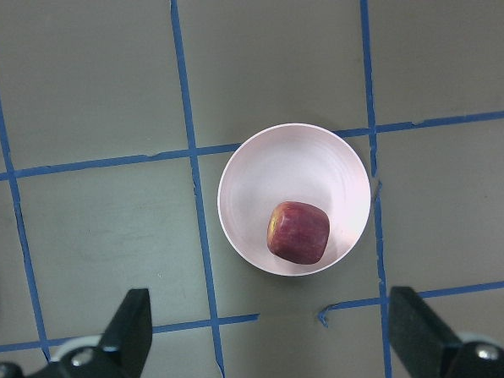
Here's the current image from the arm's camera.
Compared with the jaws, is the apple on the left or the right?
Right
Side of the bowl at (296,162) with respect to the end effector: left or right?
Right
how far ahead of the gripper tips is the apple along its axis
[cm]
29.3 centimetres
